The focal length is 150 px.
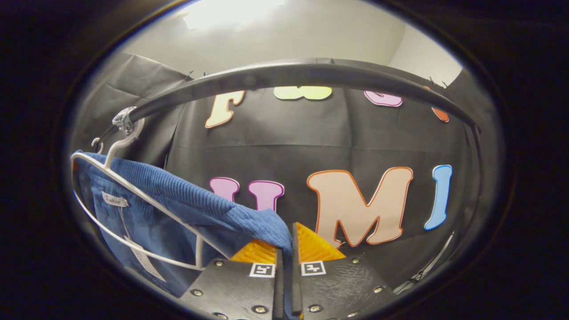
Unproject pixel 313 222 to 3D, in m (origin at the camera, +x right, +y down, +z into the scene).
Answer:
(0.085, 0.210, 0.380)

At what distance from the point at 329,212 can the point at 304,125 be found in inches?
12.77

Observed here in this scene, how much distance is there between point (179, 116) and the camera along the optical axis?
633mm

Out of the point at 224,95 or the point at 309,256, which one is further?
the point at 224,95

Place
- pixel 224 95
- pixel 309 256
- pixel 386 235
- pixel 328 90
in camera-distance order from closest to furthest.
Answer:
pixel 309 256 → pixel 386 235 → pixel 328 90 → pixel 224 95

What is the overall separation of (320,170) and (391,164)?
239mm

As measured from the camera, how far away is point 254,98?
0.57 meters

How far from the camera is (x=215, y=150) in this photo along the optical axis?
53.6 cm

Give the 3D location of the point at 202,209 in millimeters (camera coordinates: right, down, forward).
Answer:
(-72, 49, 103)

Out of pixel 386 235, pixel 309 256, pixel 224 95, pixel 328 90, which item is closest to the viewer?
pixel 309 256

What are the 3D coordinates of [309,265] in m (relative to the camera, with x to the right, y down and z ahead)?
(0.014, 0.068, 0.058)

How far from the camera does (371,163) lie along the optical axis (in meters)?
0.38

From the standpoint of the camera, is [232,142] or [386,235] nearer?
[386,235]

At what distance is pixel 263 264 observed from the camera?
6.2 centimetres

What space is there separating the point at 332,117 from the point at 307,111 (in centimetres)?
9.6

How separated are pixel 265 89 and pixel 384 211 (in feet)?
2.35

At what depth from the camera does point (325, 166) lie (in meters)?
0.41

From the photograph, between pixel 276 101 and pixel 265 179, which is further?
pixel 276 101

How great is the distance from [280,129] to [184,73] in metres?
1.00

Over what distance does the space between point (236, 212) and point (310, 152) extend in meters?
0.36

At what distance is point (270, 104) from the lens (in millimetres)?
541

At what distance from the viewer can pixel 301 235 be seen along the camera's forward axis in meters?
0.10

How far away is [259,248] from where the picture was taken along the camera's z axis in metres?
0.09
